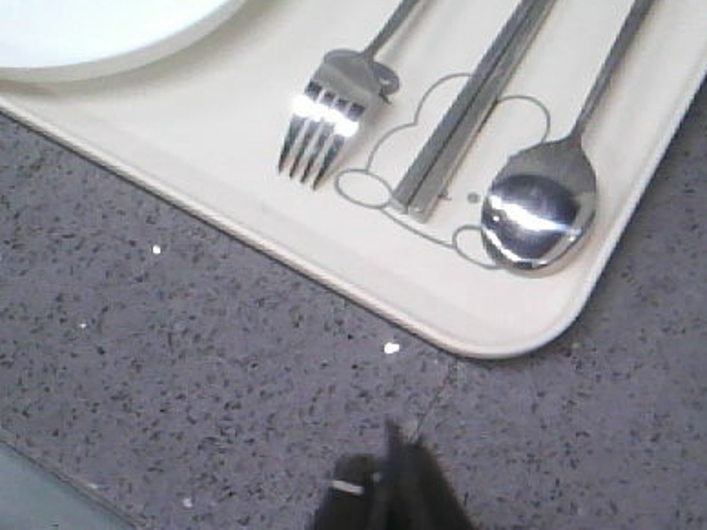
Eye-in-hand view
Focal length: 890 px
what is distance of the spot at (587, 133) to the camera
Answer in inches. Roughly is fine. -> 13 in
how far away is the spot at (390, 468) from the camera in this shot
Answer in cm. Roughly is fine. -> 11 cm
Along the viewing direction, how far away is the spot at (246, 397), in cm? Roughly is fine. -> 29 cm
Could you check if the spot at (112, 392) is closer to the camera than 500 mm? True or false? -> True
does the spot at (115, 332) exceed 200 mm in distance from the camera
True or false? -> True
